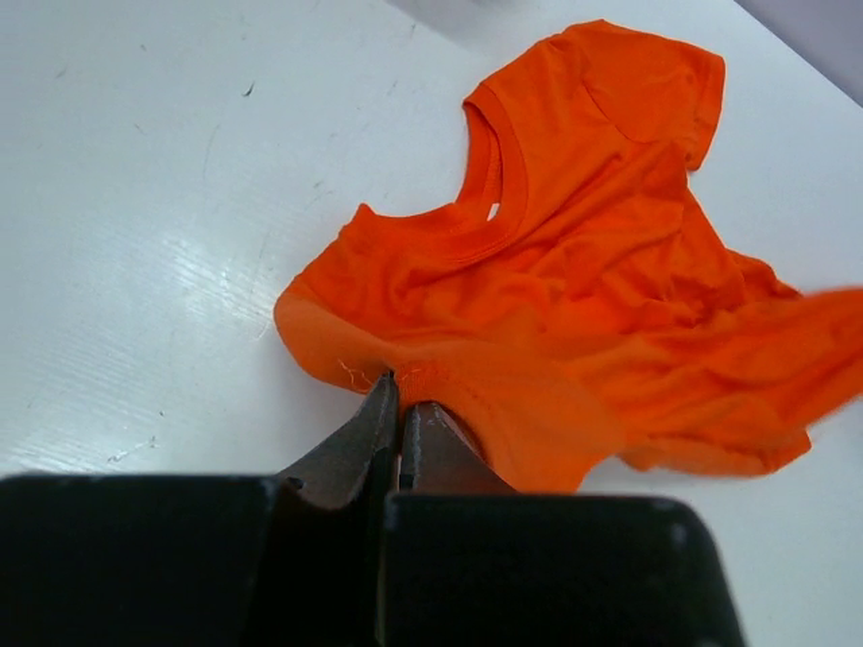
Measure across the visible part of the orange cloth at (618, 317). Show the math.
Real size ≈ 37.1 cm
Endpoints: (468, 169), (773, 470)
Size in pixels = √((773 - 468)² + (470 - 169)²) = 429 px
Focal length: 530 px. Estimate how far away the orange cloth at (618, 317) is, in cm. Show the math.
Depth = focal length · real size / size in pixels = 530 · 37.1 / 429 = 45.8 cm
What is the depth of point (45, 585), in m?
0.030
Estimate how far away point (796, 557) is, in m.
0.479
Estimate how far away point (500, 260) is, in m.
0.397
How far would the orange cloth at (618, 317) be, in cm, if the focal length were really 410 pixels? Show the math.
Depth = focal length · real size / size in pixels = 410 · 37.1 / 429 = 35.5 cm
